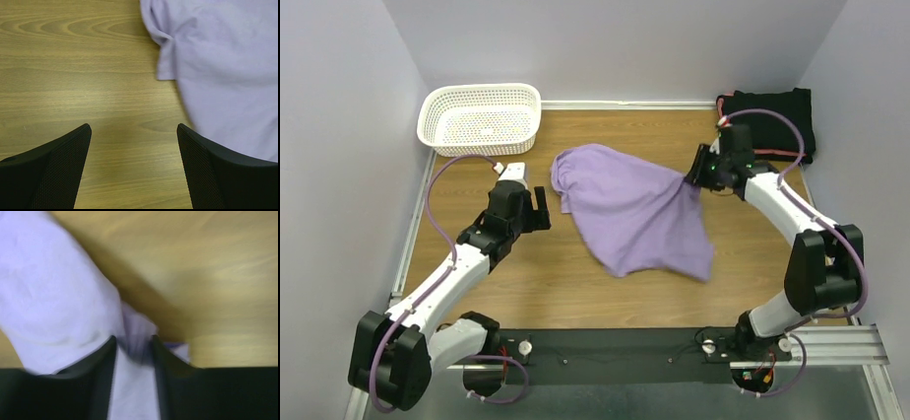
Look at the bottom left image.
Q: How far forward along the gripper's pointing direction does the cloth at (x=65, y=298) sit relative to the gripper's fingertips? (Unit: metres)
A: Around 0.109 metres forward.
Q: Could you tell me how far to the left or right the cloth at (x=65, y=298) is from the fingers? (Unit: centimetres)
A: About 10.7 centimetres to the left.
